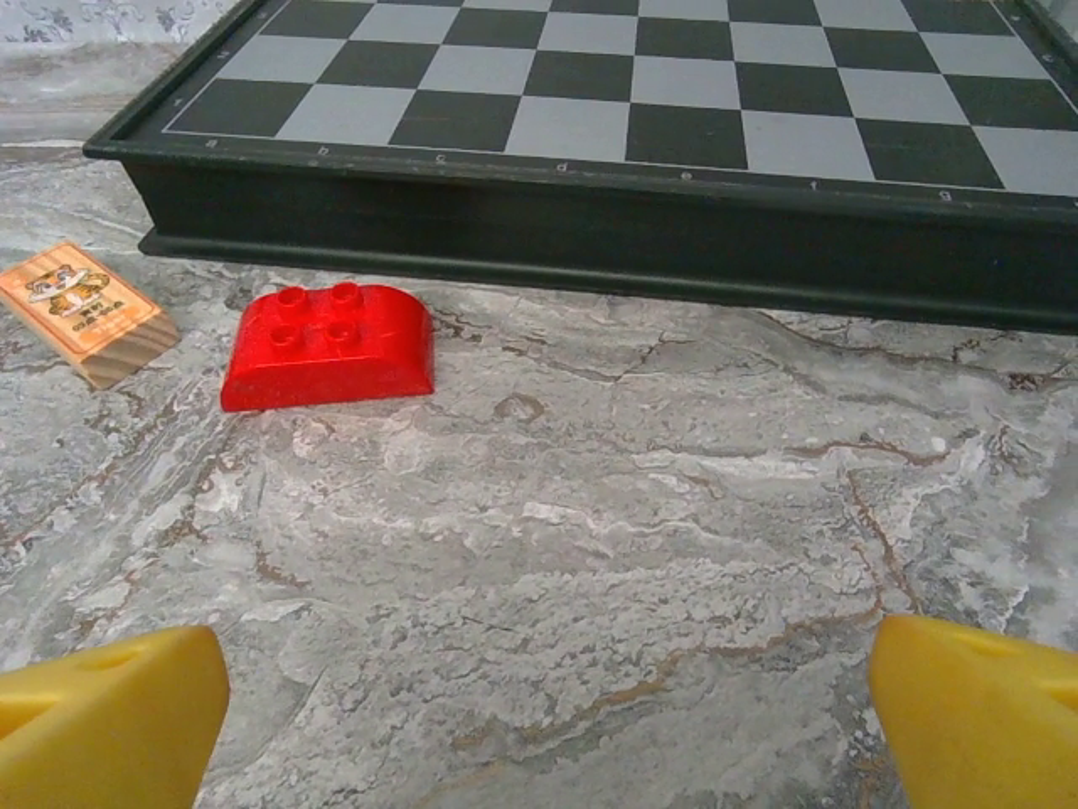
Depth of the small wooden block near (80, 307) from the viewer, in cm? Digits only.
20.7
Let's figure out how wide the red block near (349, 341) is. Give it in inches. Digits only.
1.4
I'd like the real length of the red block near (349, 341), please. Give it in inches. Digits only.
2.3
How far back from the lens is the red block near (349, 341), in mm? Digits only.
189
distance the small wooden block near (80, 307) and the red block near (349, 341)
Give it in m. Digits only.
0.094
